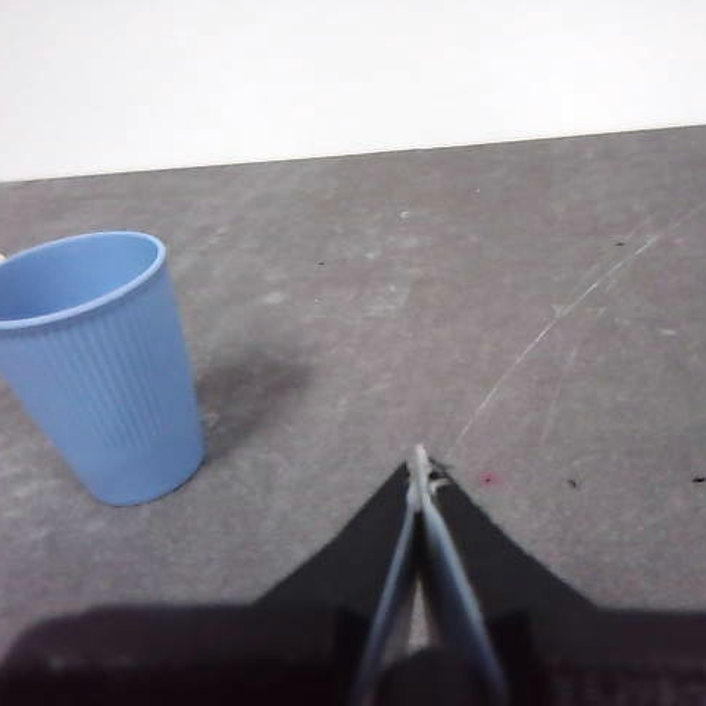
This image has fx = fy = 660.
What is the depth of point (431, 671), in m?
0.087
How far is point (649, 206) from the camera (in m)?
0.533
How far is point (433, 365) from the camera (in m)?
0.382
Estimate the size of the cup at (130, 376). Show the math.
Actual span ≈ 12.4 cm
Endpoints: (36, 247), (196, 468)
Apparent span = √((196 − 36)² + (468 − 247)²) = 273 px
